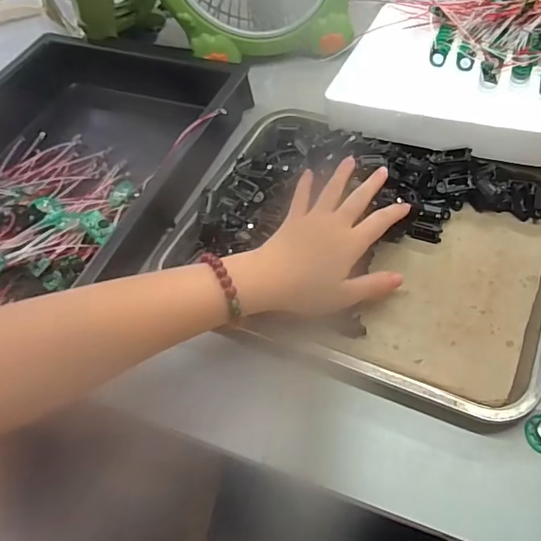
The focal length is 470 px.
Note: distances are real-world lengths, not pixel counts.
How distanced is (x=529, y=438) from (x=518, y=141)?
0.876ft

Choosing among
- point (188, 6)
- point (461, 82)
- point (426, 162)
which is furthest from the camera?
point (188, 6)

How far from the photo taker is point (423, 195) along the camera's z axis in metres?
0.438

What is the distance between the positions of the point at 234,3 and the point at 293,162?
0.315m

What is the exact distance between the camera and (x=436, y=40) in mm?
537

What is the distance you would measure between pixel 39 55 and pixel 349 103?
397 millimetres

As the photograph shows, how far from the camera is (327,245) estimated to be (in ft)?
1.259

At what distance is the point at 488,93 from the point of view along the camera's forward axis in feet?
1.588

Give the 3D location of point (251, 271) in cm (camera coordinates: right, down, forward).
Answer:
(-1.0, -0.1, 36.3)

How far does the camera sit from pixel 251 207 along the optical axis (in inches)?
18.27

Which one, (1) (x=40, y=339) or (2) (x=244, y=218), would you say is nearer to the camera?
(1) (x=40, y=339)

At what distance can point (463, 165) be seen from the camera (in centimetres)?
43.8

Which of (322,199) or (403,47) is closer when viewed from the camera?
(322,199)

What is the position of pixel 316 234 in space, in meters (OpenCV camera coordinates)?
(0.042, -0.031, 0.390)

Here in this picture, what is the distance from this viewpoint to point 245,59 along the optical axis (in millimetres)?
630

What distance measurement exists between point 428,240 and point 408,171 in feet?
0.241

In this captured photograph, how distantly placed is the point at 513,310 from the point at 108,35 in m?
0.569

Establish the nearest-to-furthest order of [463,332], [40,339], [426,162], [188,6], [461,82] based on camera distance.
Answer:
[40,339] → [463,332] → [426,162] → [461,82] → [188,6]

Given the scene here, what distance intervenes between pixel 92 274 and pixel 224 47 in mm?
335

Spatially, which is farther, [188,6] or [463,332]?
[188,6]

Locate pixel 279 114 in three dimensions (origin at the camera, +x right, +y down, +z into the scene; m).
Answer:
(0.015, -0.183, 0.551)

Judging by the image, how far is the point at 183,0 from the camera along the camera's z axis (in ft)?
1.838

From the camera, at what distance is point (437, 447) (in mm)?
348
